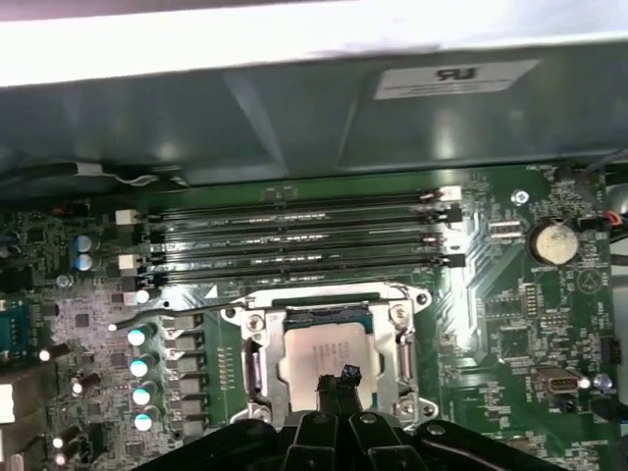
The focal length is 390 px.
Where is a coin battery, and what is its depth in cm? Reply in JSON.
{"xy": [551, 239], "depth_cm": 18.8}
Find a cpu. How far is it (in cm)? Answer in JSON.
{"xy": [313, 355], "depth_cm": 18.6}
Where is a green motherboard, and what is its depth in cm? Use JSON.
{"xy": [510, 314], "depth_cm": 19.5}
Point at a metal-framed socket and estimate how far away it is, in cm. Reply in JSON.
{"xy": [256, 365], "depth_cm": 19.0}
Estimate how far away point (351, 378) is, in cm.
15.3
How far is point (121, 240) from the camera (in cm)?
17.8
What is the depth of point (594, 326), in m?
0.195
